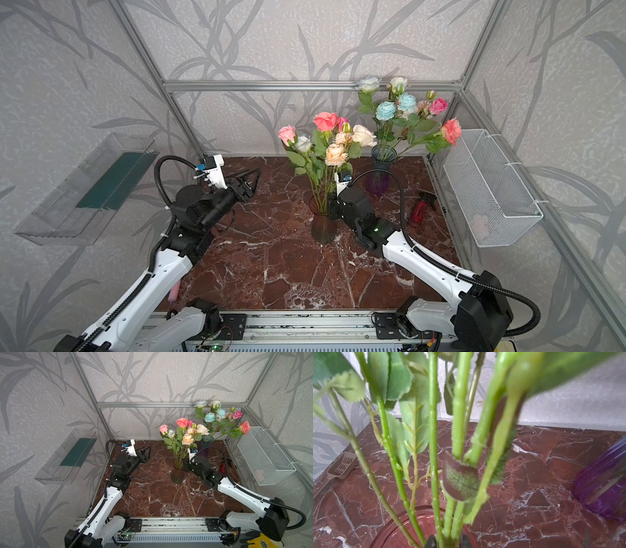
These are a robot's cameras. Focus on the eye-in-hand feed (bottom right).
ok so the vase at pixel column 384, row 536 and the spot at pixel column 333, row 458, which one is further away from the camera in this shot
Options: the vase at pixel column 384, row 536 | the spot at pixel column 333, row 458
Answer: the spot at pixel column 333, row 458
ok so the spot at pixel column 508, row 522 and the spot at pixel column 356, row 483, which one is further away from the camera in this shot
Options: the spot at pixel column 356, row 483 | the spot at pixel column 508, row 522
Answer: the spot at pixel column 356, row 483
Compute the depth of the spot at pixel column 348, row 520 in camera coordinates.
Options: 13 inches | 6 inches
Answer: 13 inches
From this vantage point, how far off is the spot at pixel column 548, row 531?
Options: 7 inches | 36 inches | 21 inches | 12 inches
Answer: 12 inches
Guess how far the spot at pixel column 519, row 509 is from the lens.
Options: 28 inches | 13 inches | 61 inches
Answer: 13 inches
What is the direct line distance between the spot at pixel column 356, row 483 and the vase at pixel column 384, row 536?
Options: 56 inches | 25 inches | 17 inches | 38 inches
Answer: 17 inches
